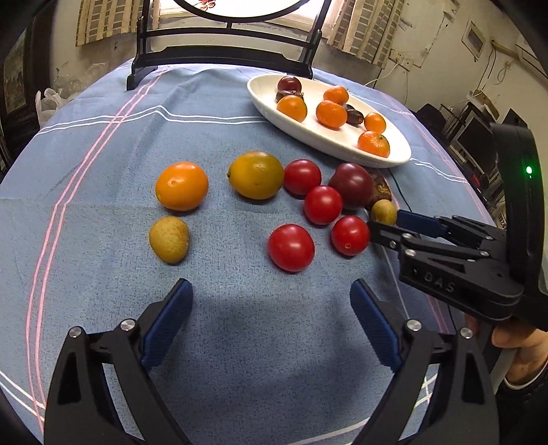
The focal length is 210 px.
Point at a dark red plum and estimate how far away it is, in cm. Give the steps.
Location: (353, 185)
Edges: (339, 165), (366, 206)
Size in the image = sqrt((366 - 339)^2 + (206 - 165)^2) = 49 px
True size: about 4.1 cm
Depth = focal length * true size / size in the image = 210 * 4.1 / 49 = 17.6 cm
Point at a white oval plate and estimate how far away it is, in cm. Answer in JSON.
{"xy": [329, 142], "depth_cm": 18.4}
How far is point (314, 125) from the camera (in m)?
0.257
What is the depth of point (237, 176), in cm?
14.6
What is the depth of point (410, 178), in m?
0.256
